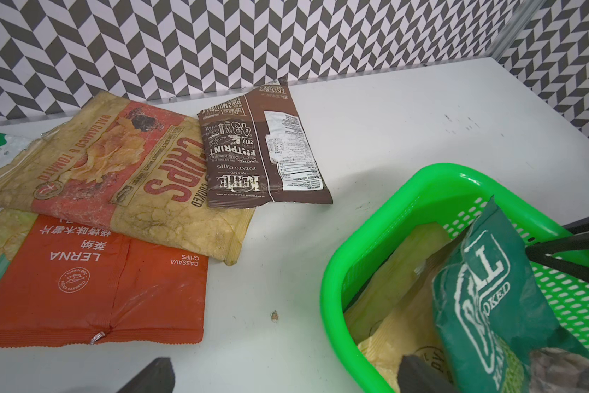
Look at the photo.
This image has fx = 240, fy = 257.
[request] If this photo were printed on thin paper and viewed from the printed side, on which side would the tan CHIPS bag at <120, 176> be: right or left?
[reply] Left
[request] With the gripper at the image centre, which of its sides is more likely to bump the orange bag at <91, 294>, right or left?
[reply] Left
